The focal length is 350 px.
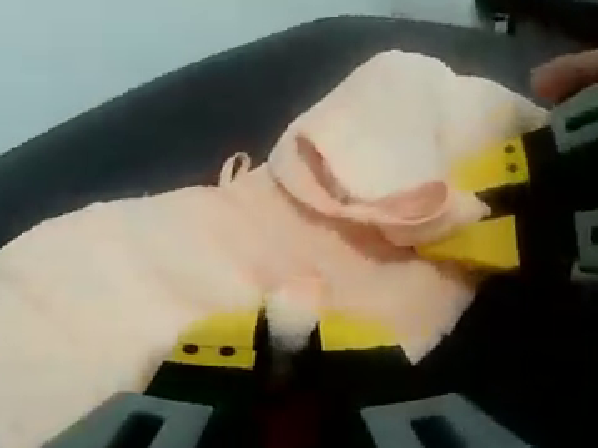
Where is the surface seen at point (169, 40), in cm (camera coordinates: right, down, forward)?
(-22.6, -30.4, 51.4)

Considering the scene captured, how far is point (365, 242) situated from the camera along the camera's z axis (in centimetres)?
16.4

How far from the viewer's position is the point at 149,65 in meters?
0.52

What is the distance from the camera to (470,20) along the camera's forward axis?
0.99 meters

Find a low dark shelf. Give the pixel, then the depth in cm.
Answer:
(555, 4), 74.6 cm

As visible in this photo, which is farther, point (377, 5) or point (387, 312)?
point (377, 5)

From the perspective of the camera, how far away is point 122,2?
43.0cm

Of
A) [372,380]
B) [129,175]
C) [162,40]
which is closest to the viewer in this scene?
[372,380]

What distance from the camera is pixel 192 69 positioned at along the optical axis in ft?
1.69

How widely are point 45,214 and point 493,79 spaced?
18.18 inches

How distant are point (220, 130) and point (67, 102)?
0.35 meters

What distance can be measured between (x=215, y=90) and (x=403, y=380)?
0.41 m

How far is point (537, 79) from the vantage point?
0.436ft

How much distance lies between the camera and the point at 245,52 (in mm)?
526

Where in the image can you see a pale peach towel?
(139,270)

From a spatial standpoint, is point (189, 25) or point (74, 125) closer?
point (74, 125)

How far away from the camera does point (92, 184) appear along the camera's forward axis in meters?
0.29

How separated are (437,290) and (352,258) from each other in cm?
4.1

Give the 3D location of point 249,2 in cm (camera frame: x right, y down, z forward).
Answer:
(-9.6, -40.8, 56.0)
